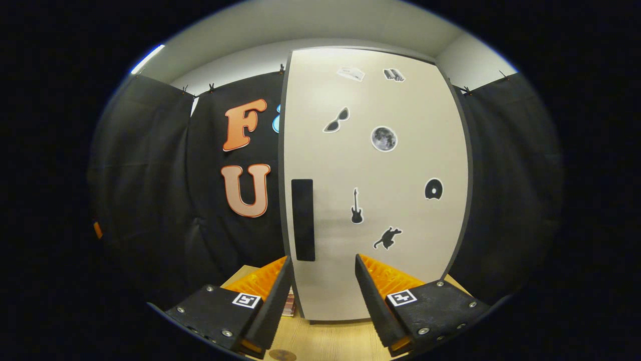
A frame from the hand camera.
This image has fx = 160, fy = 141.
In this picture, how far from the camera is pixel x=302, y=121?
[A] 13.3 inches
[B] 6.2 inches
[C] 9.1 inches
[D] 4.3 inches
B
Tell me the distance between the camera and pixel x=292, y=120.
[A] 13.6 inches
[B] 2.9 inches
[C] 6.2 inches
C
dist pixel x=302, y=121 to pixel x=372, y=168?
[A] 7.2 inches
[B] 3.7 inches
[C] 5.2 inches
B
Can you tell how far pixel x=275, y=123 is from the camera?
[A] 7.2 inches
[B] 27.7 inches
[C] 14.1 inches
B
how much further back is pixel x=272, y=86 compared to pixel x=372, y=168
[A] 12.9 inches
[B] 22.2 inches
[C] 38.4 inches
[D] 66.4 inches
B
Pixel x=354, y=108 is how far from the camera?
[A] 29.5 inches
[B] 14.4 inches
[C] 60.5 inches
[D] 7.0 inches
D
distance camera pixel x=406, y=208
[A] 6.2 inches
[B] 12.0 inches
A
